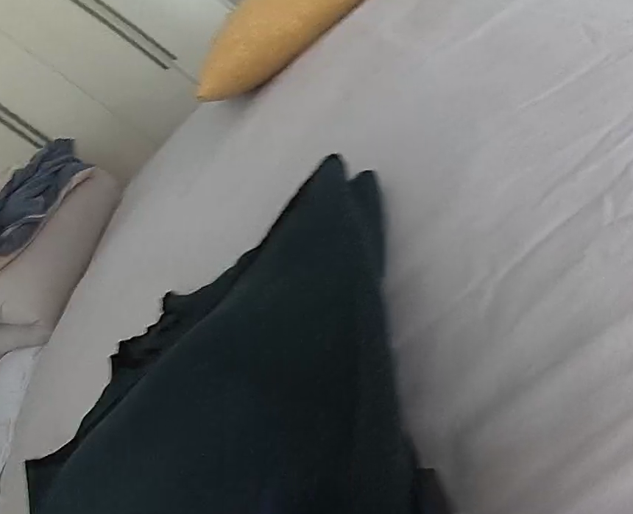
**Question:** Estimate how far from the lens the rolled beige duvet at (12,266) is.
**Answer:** Roughly 108.0 cm.

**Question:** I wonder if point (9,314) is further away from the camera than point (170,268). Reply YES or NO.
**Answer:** YES.

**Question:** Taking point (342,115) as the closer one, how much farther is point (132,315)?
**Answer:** Roughly 14.9 cm.

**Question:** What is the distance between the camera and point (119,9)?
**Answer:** Roughly 194.6 cm.

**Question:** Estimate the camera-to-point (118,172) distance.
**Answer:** Roughly 232.6 cm.

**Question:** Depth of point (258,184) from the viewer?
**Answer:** Roughly 42.3 cm.

